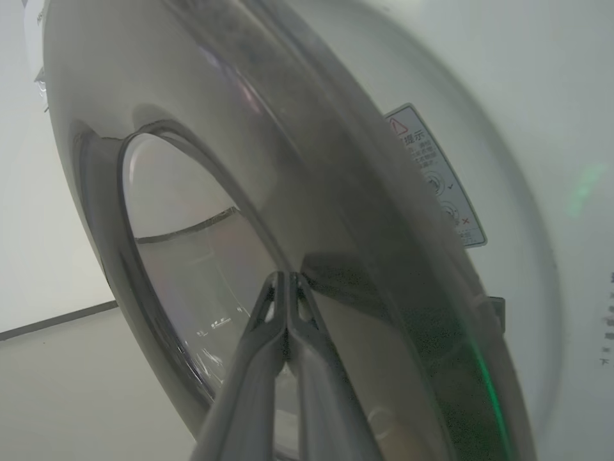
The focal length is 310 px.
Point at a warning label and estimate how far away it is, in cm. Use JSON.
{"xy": [436, 173], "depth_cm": 16.6}
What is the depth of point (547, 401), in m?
0.171
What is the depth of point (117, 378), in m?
1.141
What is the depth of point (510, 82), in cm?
11.9
